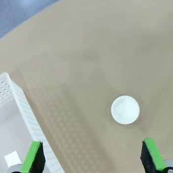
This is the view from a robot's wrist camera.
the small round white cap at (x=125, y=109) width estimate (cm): 5
